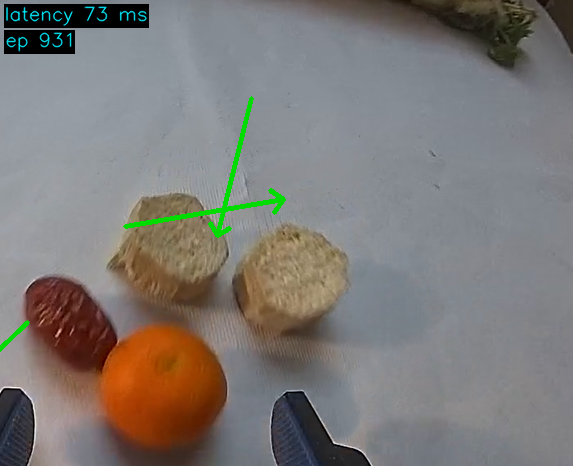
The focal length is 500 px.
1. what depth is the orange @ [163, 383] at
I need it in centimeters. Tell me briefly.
11.1 cm from the camera.
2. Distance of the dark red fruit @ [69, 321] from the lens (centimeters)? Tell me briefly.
The camera is 11.9 cm from the dark red fruit @ [69, 321].
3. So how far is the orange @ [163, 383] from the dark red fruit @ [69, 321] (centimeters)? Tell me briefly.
approx 3.1 cm
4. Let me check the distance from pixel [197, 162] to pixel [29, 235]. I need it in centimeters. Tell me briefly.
My estimate is 6.6 cm.
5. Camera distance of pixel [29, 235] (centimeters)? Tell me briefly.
It's 14.0 cm away.
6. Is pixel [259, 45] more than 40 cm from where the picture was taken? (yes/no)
No.
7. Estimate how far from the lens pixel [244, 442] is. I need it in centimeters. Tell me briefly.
Estimated at 13.6 cm.
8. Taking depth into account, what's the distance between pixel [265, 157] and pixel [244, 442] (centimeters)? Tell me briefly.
I'd say 10.5 cm.
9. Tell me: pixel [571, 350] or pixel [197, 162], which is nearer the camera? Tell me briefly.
That's pixel [197, 162].
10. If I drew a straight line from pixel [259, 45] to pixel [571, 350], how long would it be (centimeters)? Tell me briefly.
20.9 cm or so.
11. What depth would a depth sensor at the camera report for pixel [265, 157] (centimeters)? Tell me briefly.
Close to 19.2 cm.
